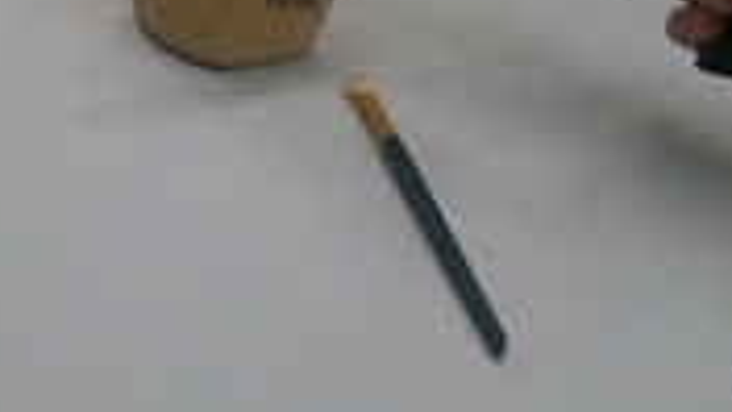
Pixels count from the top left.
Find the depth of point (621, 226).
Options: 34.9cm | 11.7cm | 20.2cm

34.9cm

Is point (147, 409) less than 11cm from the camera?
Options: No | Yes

No

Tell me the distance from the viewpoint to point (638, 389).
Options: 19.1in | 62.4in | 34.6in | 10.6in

10.6in

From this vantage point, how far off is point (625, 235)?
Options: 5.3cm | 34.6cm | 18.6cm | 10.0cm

34.6cm

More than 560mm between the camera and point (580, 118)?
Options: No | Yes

No

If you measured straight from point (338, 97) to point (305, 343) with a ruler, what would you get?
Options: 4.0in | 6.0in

6.0in

